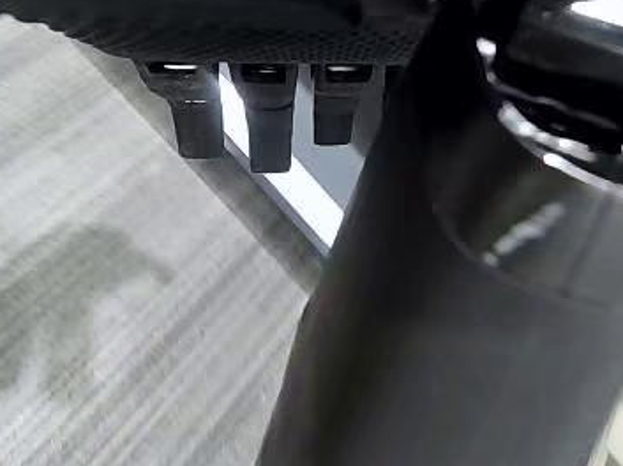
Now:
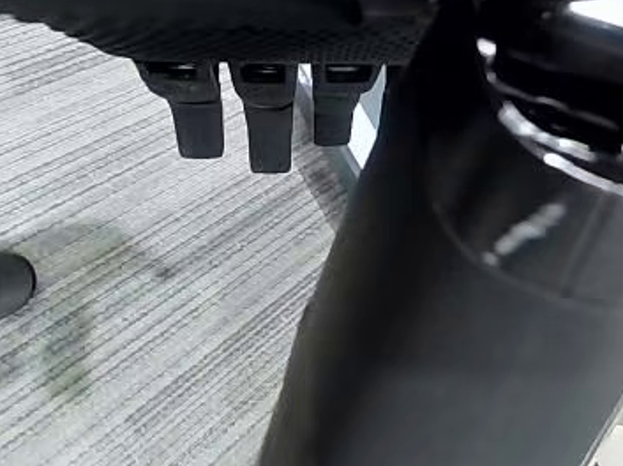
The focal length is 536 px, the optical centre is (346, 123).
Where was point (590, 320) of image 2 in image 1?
on the gripper
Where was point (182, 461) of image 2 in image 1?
out of view
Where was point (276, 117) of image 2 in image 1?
on the gripper
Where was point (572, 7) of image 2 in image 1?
moved
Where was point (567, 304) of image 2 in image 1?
on the gripper
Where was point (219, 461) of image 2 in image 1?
out of view
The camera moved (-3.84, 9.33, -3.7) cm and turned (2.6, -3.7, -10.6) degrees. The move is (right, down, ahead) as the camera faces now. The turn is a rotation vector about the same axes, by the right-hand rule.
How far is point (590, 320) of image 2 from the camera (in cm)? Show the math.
In image 1: it moves with the camera, so can't triangulate
Depth ≈ 7.1 cm
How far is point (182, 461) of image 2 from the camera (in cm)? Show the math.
In image 1: out of view, so can't triangulate
Depth ≈ 64.9 cm
